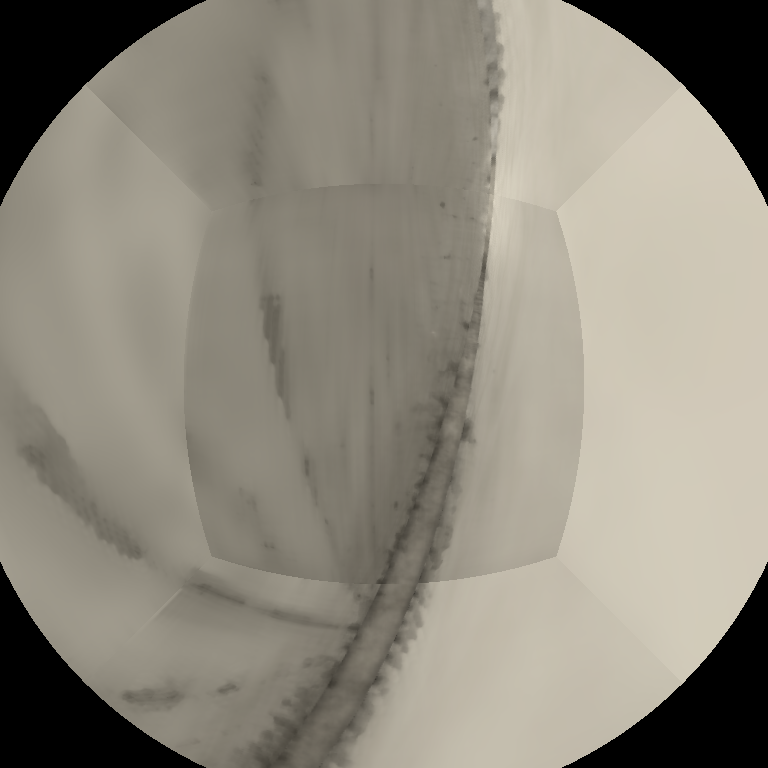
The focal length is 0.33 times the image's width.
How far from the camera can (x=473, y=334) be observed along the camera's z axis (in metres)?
3.068

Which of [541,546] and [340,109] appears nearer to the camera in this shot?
[340,109]

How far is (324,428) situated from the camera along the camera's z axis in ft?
0.432

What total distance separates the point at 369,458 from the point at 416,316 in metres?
0.154

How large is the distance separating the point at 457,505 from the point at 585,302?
2.175ft

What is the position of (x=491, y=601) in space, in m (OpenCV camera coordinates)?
(0.094, 0.191, 0.152)

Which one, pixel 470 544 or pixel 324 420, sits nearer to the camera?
pixel 324 420

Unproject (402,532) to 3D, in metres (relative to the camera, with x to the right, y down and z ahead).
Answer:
(0.085, 0.683, 1.035)

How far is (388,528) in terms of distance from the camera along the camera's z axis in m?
0.503

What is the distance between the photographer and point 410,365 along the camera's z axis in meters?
0.295

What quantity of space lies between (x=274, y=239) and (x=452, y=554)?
56.8 cm

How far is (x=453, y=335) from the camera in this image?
83.5 cm

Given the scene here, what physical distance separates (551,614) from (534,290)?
403 millimetres

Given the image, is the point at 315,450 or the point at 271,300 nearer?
the point at 271,300

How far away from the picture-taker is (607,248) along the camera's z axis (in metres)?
0.108

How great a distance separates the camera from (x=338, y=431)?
150 millimetres

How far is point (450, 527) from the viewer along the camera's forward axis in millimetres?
630

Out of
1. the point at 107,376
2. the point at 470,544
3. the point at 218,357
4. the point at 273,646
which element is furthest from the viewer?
the point at 470,544

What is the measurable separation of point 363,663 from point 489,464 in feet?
3.251

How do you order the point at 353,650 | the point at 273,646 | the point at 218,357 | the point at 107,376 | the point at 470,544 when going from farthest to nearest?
the point at 353,650 > the point at 470,544 > the point at 273,646 > the point at 218,357 > the point at 107,376

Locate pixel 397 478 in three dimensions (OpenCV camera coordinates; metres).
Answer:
(0.023, 0.163, 0.419)

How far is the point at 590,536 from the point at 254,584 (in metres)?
0.168

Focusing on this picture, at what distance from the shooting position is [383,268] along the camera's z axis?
153 millimetres
